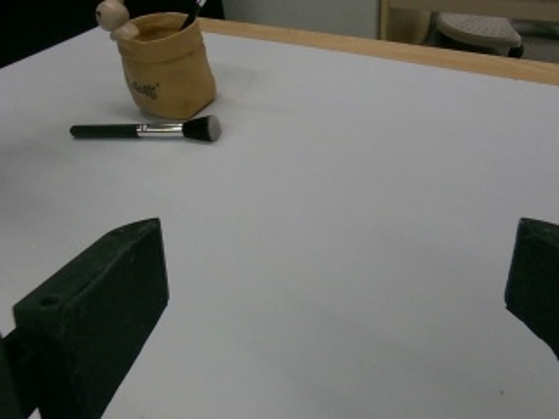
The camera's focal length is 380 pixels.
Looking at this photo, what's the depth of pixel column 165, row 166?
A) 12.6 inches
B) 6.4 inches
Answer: A
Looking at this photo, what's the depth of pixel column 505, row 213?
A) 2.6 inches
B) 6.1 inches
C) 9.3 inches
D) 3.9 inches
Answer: C
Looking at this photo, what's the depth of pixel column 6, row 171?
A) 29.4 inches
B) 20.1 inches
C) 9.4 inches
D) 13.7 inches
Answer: D
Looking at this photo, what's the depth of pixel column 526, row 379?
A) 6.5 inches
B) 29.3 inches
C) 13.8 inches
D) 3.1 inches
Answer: A
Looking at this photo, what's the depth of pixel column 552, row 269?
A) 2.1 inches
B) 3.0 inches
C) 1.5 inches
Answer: B
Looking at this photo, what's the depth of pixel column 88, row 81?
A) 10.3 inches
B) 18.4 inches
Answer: B
